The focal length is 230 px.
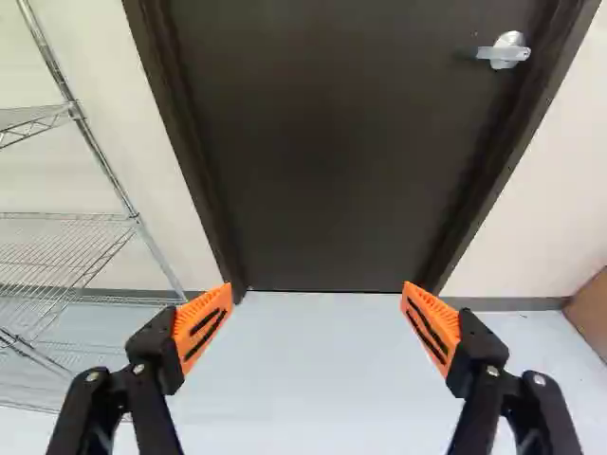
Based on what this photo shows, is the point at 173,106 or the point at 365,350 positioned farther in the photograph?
the point at 365,350

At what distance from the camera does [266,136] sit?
697mm

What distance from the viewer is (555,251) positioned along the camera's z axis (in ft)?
2.931

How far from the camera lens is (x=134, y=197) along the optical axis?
0.818 metres

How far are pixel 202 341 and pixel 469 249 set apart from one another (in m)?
1.036

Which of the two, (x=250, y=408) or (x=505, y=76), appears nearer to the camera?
(x=505, y=76)

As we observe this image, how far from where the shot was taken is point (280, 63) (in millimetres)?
578

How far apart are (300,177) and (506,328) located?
1167mm

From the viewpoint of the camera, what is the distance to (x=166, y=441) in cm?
7.8

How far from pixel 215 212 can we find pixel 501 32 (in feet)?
3.137

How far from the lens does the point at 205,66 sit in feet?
1.937

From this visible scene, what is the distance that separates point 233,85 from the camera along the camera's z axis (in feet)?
2.014

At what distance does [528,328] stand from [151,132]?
5.639 ft

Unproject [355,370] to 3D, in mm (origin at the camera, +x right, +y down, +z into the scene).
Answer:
(171, 520, 881)

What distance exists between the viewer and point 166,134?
690 millimetres

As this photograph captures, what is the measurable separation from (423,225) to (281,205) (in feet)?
1.853

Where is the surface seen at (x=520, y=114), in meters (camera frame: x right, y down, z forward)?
(0.543, -0.320, 0.572)

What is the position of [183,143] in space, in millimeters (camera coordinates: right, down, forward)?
(-375, -275, 663)

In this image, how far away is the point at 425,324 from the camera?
0.145 m

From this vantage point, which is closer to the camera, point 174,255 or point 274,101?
point 274,101

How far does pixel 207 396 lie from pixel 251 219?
65.8 centimetres
